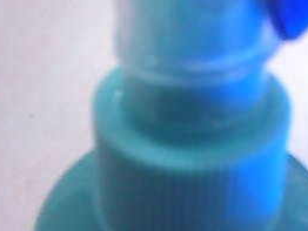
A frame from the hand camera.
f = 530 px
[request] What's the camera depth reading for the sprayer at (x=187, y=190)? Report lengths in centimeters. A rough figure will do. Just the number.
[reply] 7
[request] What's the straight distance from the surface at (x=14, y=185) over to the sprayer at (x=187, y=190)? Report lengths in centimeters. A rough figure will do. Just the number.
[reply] 12
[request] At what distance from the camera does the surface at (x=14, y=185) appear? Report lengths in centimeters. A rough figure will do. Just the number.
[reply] 18
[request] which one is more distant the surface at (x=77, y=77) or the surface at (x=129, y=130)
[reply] surface at (x=77, y=77)
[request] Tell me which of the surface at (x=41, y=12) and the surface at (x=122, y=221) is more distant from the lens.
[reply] surface at (x=41, y=12)
